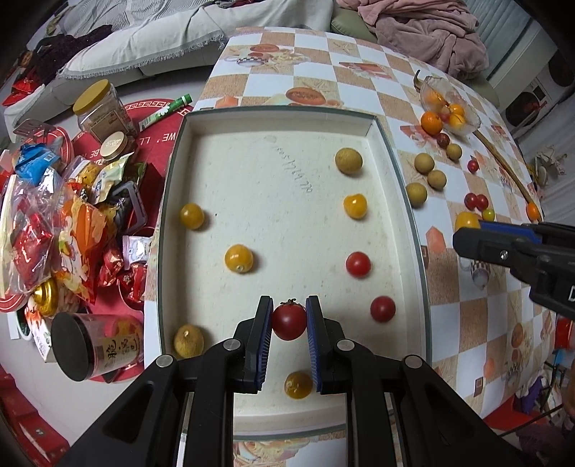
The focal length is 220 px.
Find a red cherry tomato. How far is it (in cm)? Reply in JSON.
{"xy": [289, 320], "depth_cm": 10.9}
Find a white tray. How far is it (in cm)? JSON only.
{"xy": [252, 180], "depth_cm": 19.9}
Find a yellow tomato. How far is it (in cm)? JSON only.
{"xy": [465, 220], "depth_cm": 10.7}
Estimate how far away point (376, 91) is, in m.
0.27
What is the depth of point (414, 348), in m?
0.16
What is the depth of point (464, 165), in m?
0.25
